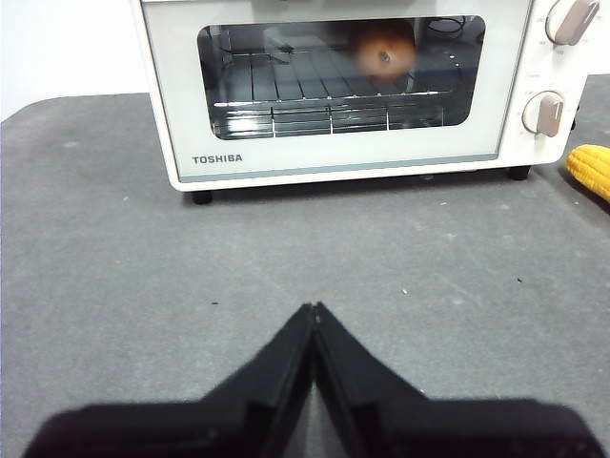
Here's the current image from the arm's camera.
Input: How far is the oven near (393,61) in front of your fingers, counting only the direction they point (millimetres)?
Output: 267 millimetres
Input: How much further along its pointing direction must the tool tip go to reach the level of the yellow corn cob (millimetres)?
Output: 298 millimetres
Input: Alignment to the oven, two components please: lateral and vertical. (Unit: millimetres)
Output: Right: 64 millimetres, up: 75 millimetres
